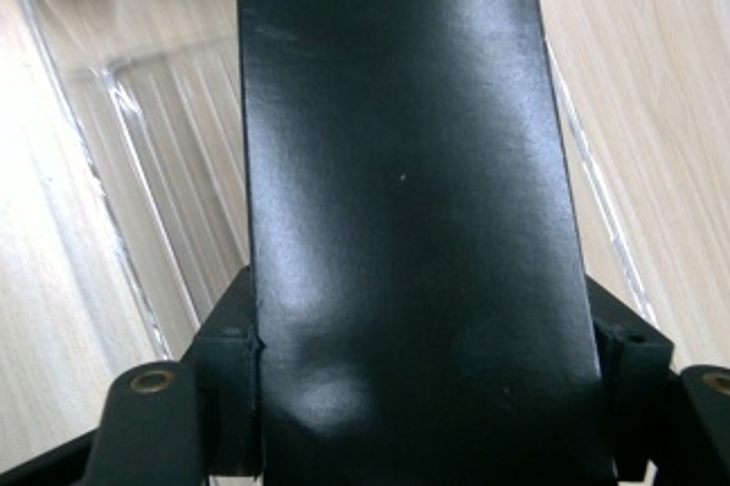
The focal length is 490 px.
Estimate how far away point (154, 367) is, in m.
0.072
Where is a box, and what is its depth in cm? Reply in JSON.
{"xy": [406, 219], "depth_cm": 7.5}
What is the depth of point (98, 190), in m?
0.209
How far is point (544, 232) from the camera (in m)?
0.075
